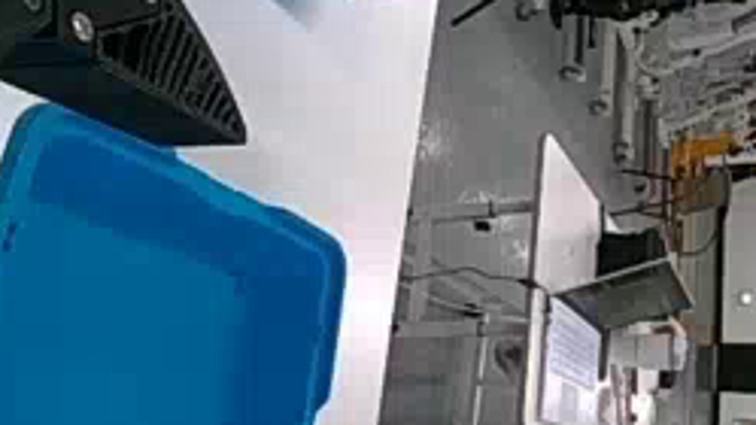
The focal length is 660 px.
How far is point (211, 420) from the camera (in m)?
0.472
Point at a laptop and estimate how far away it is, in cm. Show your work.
Location: (633, 295)
Endpoints: (541, 402), (652, 261)
Size in pixels = √((652 - 541)² + (402 - 261)²) = 179 px
Real size ≈ 33.8 cm
Depth = focal length × real size / size in pixels = 660 × 33.8 / 179 = 124.6 cm
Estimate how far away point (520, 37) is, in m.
3.041
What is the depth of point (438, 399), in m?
2.343
